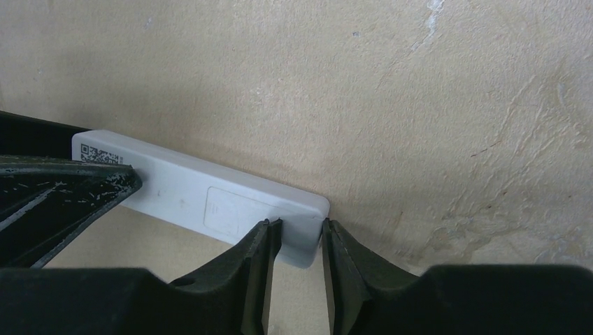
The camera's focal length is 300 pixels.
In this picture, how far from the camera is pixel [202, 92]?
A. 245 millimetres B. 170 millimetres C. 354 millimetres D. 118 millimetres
B
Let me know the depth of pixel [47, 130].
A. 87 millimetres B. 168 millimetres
B
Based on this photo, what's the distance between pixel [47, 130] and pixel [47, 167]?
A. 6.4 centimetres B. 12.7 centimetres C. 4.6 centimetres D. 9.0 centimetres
A
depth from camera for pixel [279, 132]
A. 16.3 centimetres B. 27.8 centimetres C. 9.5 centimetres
A
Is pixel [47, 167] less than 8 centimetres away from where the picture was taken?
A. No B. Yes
A
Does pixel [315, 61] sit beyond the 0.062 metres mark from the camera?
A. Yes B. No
A
